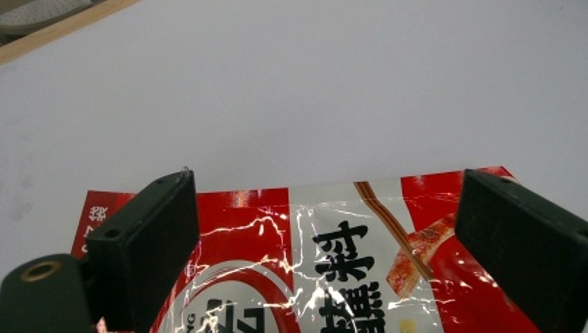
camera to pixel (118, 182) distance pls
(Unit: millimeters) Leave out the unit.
186
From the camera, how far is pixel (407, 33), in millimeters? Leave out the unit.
248
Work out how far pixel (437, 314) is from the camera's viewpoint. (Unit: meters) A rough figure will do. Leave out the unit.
0.12
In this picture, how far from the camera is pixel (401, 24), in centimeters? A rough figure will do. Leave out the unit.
26
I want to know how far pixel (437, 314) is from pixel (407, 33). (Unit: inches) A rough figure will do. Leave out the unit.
9
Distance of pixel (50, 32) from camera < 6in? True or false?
false
